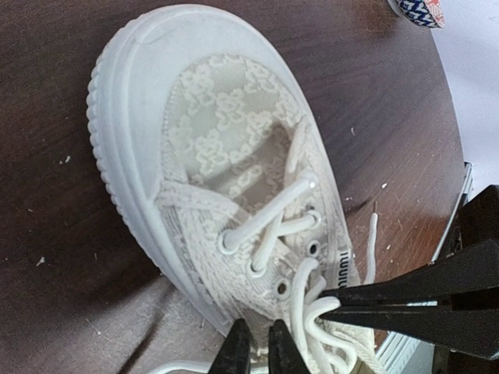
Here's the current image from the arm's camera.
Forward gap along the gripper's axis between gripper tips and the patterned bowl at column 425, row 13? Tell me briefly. 22.8 centimeters in the pointing direction.
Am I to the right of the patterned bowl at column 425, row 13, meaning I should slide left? no
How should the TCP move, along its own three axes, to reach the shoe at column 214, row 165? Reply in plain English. 1.8 centimeters left, 5.6 centimeters up and 3.3 centimeters forward in the hand's frame.
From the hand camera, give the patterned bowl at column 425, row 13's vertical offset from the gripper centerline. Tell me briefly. Jog 19.6 centimeters up.
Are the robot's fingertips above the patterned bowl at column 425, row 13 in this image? No.
